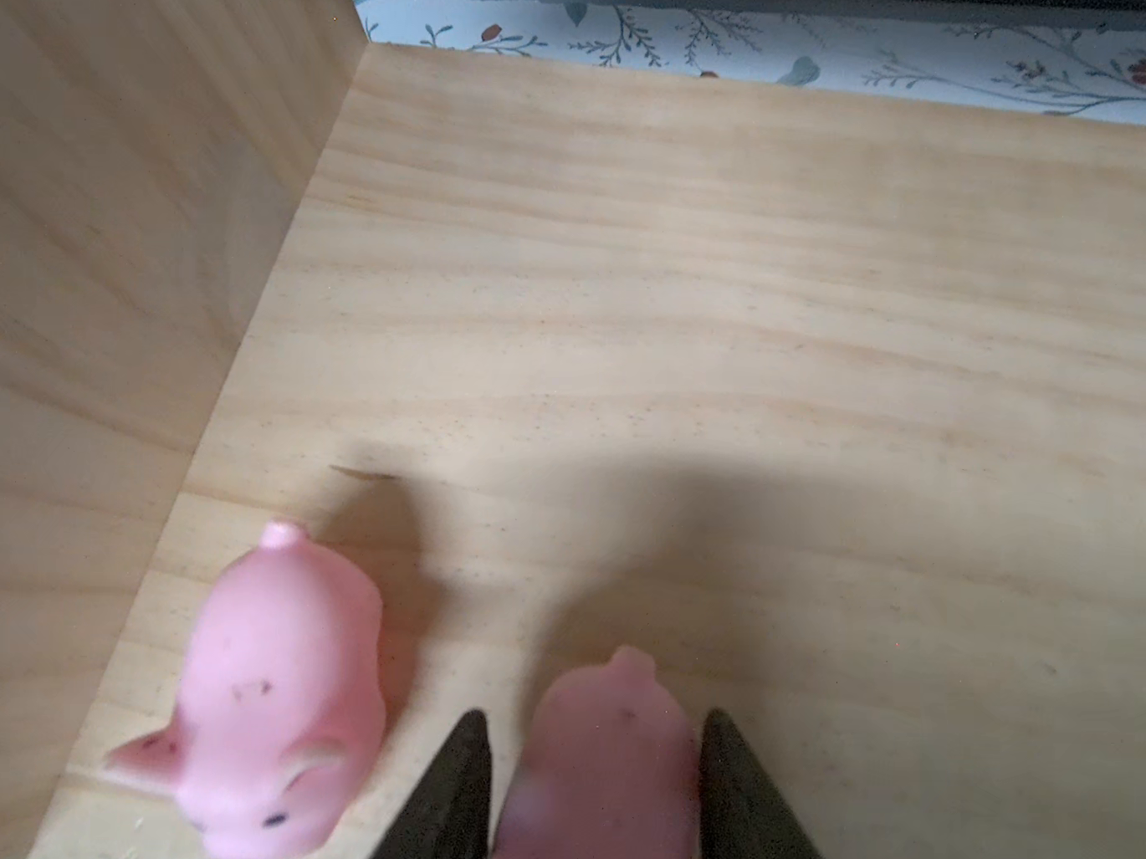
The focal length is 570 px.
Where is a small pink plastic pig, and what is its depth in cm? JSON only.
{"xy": [260, 757], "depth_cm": 8.4}
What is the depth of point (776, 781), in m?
0.10
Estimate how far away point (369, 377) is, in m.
0.13
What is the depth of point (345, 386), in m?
0.13
